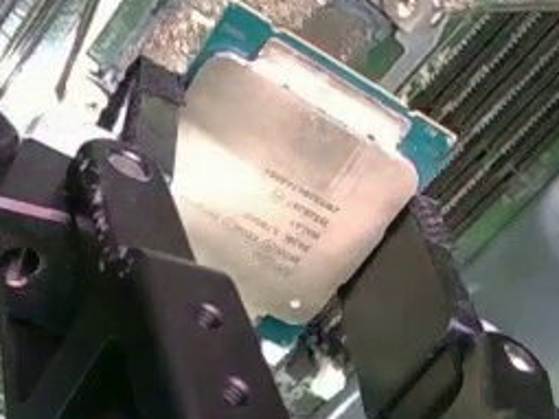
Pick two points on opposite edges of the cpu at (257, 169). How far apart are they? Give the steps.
Real span ≈ 4.2 cm
Edge pixels: (178, 119), (376, 245)
Apparent span = sqrt((376 - 178)^2 + (245 - 119)^2) = 235 px
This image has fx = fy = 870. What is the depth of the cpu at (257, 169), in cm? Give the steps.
Depth = focal length * real span / apparent span = 870 * 4.2 / 235 = 15.5 cm
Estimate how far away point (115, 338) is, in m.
0.090
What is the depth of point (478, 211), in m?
0.245
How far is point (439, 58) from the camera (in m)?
0.228
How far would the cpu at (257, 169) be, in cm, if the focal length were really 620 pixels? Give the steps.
Depth = focal length * real span / apparent span = 620 * 4.2 / 235 = 11.1 cm
